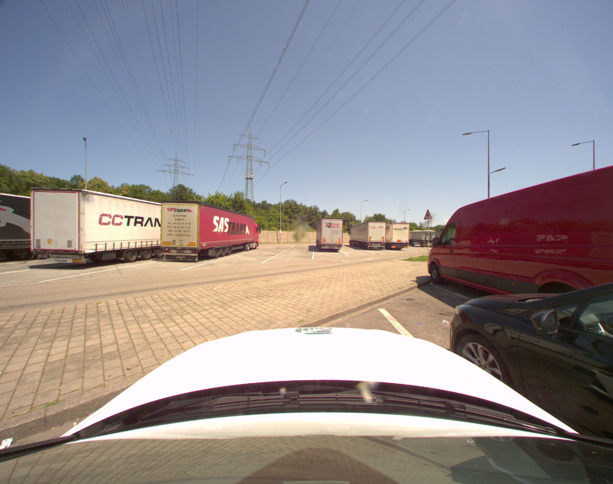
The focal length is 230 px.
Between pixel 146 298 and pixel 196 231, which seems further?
pixel 196 231

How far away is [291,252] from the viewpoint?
25324 mm

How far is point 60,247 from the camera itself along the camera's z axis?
452 inches

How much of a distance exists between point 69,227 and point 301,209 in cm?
4804

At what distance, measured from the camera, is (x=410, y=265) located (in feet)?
40.9

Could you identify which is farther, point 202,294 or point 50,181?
point 50,181

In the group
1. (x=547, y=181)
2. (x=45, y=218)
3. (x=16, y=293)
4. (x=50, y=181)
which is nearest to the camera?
(x=547, y=181)

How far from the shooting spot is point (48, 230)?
37.7ft

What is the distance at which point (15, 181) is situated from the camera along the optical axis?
72224 mm

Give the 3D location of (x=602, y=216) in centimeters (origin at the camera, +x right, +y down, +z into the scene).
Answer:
(400, -33, 315)

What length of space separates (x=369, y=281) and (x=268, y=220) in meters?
46.3

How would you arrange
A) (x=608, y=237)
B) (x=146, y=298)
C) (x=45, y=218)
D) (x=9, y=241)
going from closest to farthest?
1. (x=608, y=237)
2. (x=146, y=298)
3. (x=45, y=218)
4. (x=9, y=241)

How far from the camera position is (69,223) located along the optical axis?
11385 millimetres

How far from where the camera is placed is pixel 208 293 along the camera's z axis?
6.12m

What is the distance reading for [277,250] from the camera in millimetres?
27465

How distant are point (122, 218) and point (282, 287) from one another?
42.2 ft

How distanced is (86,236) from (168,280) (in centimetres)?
676

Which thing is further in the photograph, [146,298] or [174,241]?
[174,241]

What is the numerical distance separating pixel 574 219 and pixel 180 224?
17.1m

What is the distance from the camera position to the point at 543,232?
13.1ft

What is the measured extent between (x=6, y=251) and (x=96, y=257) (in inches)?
275

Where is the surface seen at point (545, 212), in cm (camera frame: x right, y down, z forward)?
(407, -49, 398)

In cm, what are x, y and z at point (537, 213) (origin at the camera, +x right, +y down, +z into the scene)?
(407, -47, 412)
